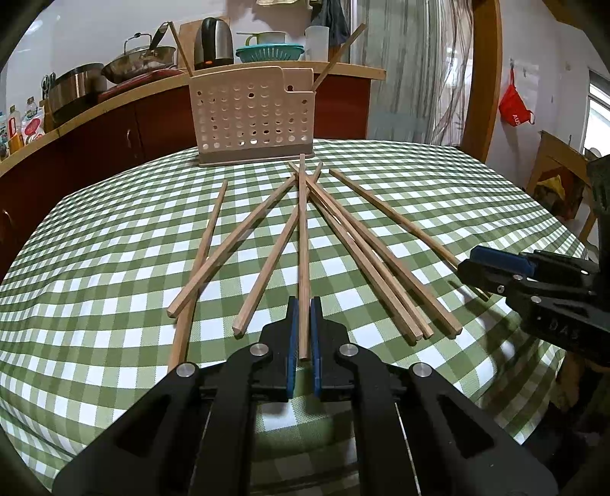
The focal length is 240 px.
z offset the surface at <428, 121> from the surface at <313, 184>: 112.8 cm
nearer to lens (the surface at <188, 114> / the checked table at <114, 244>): the checked table at <114, 244>
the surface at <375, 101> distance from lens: 136.0 cm
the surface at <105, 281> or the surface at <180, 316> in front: the surface at <180, 316>
